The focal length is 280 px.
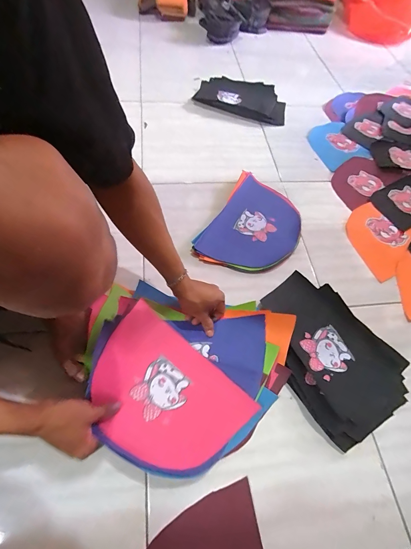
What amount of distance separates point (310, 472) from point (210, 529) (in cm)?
17.4

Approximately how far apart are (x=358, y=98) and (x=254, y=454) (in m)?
1.242

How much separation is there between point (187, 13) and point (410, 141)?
1019 millimetres

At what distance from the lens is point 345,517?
0.422m

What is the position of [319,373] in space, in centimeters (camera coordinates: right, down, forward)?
(21.4, 18.5, 52.6)

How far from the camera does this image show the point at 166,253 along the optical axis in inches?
17.79

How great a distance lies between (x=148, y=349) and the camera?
0.509 m

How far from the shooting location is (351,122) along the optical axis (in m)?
0.968

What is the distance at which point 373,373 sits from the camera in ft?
1.727

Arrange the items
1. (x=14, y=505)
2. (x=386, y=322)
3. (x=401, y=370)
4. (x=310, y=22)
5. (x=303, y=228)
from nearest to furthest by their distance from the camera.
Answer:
(x=14, y=505), (x=401, y=370), (x=386, y=322), (x=303, y=228), (x=310, y=22)

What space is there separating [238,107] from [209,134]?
5.96 inches

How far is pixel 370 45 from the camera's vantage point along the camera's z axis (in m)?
1.237

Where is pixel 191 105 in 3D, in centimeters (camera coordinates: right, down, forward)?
(-4.5, -55.4, 92.6)

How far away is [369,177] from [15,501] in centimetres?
104.4

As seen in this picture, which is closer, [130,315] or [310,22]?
[130,315]

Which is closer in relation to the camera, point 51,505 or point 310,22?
point 51,505

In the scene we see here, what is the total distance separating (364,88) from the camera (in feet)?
3.474

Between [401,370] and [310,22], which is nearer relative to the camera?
[401,370]

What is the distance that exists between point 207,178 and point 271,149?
9.79 inches

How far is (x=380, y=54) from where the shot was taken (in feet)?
4.056

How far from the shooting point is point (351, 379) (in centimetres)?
52.2

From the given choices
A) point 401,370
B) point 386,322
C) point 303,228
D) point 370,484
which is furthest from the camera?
point 303,228

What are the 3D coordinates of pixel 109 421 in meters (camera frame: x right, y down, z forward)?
(-0.146, 0.223, 0.429)
